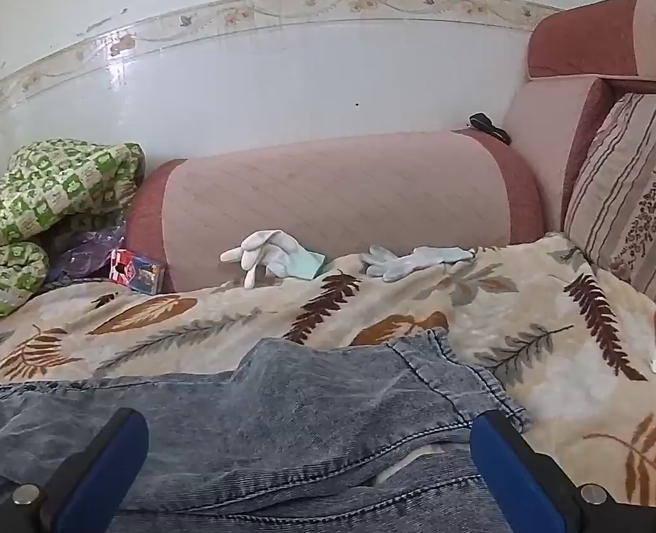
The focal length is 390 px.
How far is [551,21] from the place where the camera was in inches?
29.22

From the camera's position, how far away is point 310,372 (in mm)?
305

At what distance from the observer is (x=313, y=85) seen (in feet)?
2.80

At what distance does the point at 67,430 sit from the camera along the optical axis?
258 millimetres

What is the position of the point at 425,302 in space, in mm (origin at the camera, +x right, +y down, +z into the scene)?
(124, 45, 488)

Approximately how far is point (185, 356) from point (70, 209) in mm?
432

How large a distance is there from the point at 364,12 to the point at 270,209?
22.77 inches

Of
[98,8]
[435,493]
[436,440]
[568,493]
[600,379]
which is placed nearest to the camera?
[568,493]

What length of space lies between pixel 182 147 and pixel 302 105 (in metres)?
0.30

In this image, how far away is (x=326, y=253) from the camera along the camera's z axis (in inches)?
25.66

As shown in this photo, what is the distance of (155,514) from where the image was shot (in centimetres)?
19.5

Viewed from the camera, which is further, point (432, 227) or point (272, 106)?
point (272, 106)

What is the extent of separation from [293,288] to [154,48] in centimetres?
70.8

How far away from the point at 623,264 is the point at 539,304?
0.18 metres

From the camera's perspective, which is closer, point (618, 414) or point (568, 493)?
point (568, 493)

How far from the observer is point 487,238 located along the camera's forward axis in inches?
26.51

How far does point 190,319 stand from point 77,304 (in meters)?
0.24

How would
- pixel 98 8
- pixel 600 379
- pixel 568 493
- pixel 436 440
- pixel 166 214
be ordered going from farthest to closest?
pixel 98 8 > pixel 166 214 > pixel 600 379 > pixel 436 440 > pixel 568 493

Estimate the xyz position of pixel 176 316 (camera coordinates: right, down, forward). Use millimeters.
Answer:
(-215, 69, 524)

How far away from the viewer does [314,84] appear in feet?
2.80

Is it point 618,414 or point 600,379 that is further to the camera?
point 600,379

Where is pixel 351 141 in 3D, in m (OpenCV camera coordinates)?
(0.049, -0.248, 0.752)

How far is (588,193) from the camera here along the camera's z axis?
57.7 centimetres
